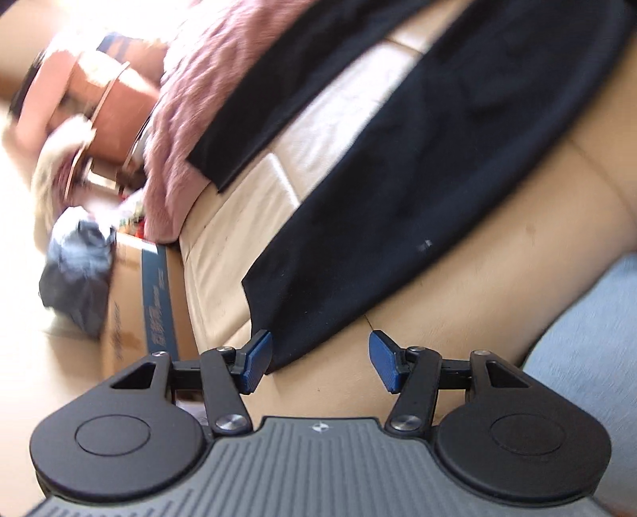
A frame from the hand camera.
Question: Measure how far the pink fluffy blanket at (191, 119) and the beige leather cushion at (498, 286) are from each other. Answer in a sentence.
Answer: I get 0.477 metres.

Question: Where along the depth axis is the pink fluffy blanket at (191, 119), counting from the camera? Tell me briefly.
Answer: Depth: 0.410 metres.

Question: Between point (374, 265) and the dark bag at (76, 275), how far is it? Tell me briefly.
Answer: Roughly 1.062 metres in a straight line.

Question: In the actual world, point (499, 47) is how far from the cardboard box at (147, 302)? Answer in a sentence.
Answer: My estimate is 1.201 metres.

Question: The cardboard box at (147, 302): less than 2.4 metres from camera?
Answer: yes

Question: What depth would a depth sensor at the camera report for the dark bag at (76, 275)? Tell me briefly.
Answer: Somewhere near 0.786 metres.

